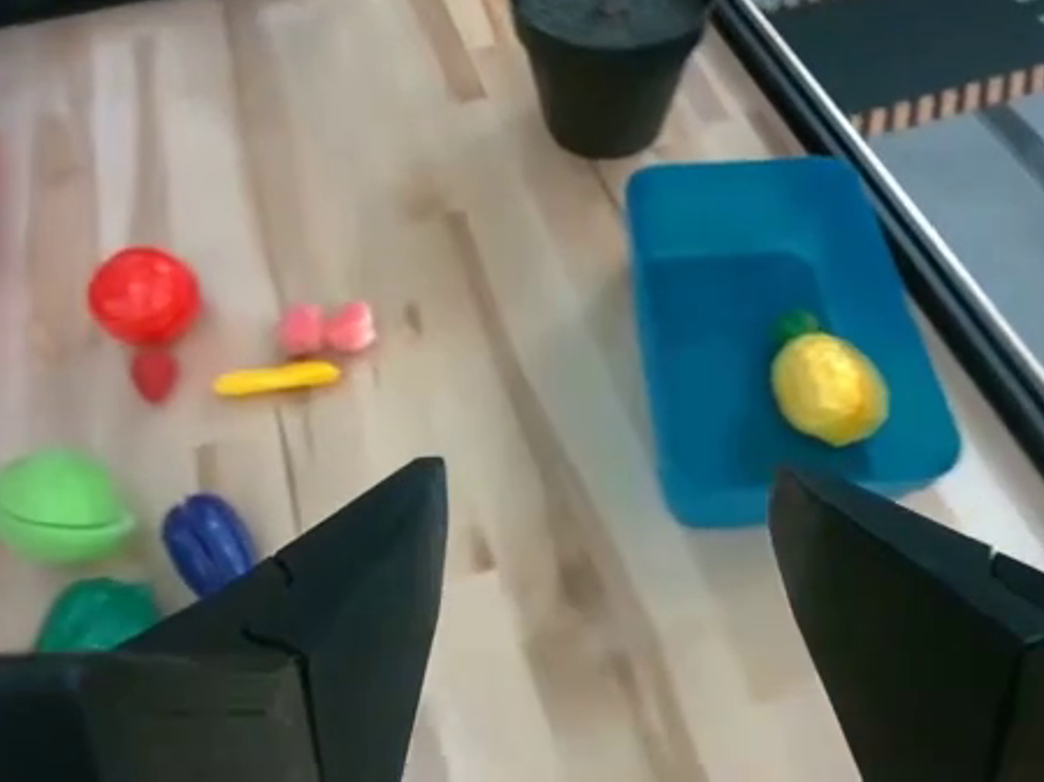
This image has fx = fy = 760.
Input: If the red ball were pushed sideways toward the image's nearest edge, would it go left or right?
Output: left
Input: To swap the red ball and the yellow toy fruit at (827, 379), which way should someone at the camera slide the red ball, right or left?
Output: right
